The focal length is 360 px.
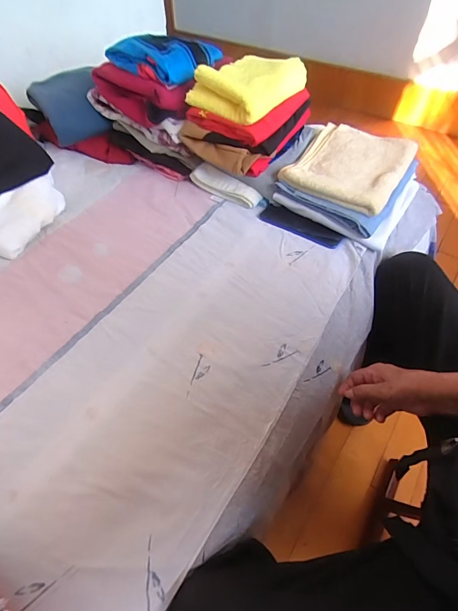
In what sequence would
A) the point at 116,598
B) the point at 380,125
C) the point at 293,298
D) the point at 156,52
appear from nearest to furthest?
1. the point at 116,598
2. the point at 293,298
3. the point at 156,52
4. the point at 380,125

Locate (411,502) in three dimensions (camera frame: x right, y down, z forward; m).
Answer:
(0.391, 0.421, 0.760)

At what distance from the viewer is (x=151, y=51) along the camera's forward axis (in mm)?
695

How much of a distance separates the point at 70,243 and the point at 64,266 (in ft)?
0.201

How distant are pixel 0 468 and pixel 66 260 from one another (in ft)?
1.150

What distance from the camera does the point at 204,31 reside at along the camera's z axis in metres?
2.186

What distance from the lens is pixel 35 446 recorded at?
43.3cm

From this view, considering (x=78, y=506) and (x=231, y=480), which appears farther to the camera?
(x=231, y=480)

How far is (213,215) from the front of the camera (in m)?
0.702

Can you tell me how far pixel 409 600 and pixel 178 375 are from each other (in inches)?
13.68

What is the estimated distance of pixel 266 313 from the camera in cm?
55.4

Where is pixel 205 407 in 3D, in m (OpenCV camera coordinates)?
(-0.031, 0.133, 0.467)

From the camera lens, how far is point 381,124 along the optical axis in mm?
1805

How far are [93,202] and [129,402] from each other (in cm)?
46.8

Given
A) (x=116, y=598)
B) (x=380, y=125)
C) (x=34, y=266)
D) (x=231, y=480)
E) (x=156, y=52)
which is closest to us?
(x=116, y=598)

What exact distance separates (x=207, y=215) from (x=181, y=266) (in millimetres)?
143

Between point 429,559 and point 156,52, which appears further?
point 156,52

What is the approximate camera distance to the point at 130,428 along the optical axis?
0.445m

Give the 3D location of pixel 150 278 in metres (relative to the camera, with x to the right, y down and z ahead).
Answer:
(-0.134, -0.047, 0.607)

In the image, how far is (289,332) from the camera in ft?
1.775

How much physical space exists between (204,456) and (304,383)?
18.0cm

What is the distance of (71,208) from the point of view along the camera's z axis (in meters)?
0.734

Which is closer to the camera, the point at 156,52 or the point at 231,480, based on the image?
the point at 231,480
